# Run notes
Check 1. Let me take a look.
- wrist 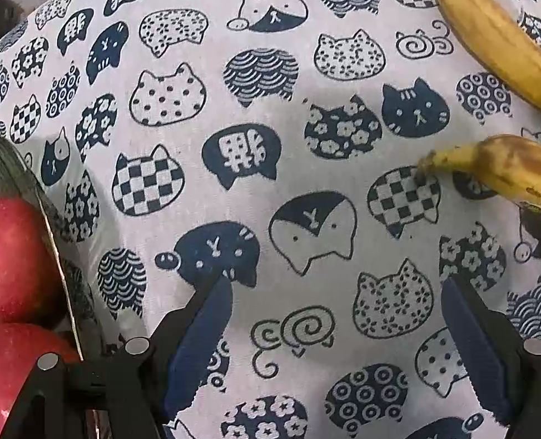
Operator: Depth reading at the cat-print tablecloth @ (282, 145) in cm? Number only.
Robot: 17
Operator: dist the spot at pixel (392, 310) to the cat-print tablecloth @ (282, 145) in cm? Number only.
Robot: 10
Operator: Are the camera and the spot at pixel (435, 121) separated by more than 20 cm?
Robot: no
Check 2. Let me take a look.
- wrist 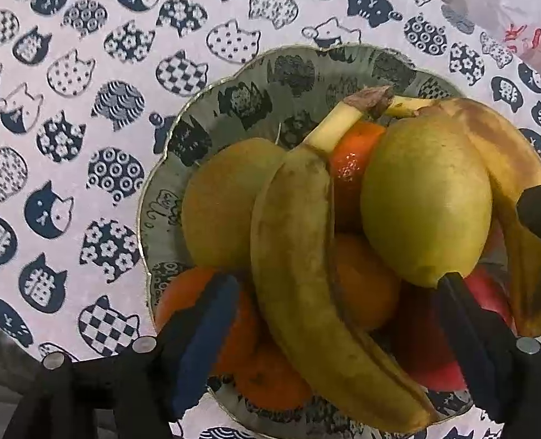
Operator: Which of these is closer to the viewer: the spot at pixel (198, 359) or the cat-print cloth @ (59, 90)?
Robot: spot at pixel (198, 359)
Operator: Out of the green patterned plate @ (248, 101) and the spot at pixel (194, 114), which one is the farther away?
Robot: green patterned plate @ (248, 101)
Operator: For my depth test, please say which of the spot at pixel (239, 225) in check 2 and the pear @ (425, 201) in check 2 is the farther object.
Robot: spot at pixel (239, 225) in check 2
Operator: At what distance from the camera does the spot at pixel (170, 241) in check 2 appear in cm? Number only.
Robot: 17
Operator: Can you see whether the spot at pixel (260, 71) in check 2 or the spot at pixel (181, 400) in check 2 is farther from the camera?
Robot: spot at pixel (260, 71) in check 2
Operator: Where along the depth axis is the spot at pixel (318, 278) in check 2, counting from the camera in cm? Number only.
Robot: 13
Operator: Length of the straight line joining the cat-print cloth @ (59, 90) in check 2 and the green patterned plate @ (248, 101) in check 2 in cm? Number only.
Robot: 15
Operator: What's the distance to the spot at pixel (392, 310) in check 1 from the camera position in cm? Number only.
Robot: 15
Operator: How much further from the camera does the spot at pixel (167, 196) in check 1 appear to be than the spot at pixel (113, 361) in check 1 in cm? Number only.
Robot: 8
